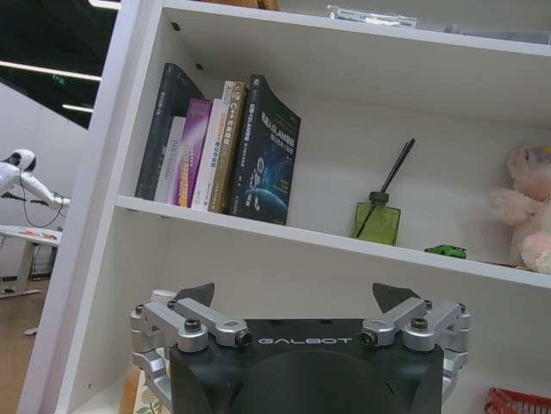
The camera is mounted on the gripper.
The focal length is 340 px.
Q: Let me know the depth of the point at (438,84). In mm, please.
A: 613 mm
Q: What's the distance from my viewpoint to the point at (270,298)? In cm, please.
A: 71.8 cm
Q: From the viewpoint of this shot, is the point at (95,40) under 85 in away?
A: No
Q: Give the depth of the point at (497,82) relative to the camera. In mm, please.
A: 575 mm
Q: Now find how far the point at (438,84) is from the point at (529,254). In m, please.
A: 0.329 m
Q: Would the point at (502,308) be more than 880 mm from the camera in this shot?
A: No
